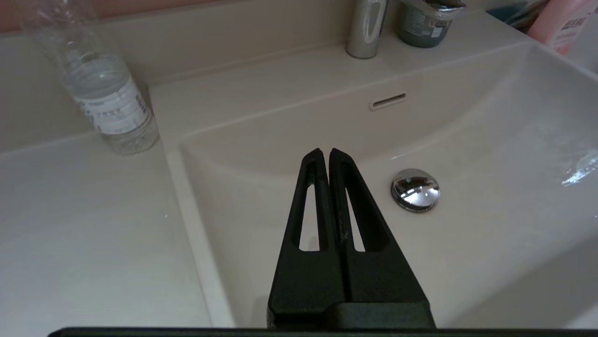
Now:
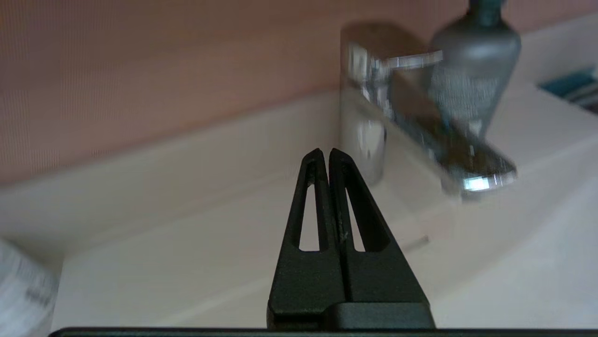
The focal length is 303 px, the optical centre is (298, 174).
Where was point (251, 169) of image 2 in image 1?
[278, 38]
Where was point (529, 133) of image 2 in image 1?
[476, 39]
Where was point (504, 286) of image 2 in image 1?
[446, 143]
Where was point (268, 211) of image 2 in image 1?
[292, 68]
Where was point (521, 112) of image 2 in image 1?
[472, 26]
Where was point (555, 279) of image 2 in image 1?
[478, 138]
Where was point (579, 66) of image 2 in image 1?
[515, 1]
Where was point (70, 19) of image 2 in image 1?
out of view
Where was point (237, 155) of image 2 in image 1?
[271, 21]
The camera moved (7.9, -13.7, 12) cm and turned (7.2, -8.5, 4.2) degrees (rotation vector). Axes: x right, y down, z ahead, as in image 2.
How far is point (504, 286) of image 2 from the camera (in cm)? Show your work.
Same point in image 1: (446, 143)
Lens distortion: small
With the camera's turn undone = (446, 143) rotated by (-7.2, 8.5, -4.2) degrees = (503, 167)
Parallax in y = 167 - 286 = -119 px
Pixels from centre = 167 - 174 = -7 px
Depth = (focal length * move down - pixels from centre * move ahead) / parallax = (303 * (-13.7) - (-7) * 12) / (-119) = (-4151.1 - (-84)) / (-119) = -4067.1 / (-119) = 34.2 cm
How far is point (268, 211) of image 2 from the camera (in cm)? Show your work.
Same point in image 1: (292, 68)
Lens distortion: small
With the camera's turn undone = (292, 68) rotated by (-7.2, 8.5, -4.2) degrees = (330, 108)
Parallax in y = 108 - 211 = -103 px
Pixels from centre = 108 - 174 = -66 px
Depth = (focal length * move down - pixels from centre * move ahead) / parallax = (303 * (-13.7) - (-66) * 12) / (-103) = (-4151.1 - (-792)) / (-103) = -3359.1 / (-103) = 32.6 cm
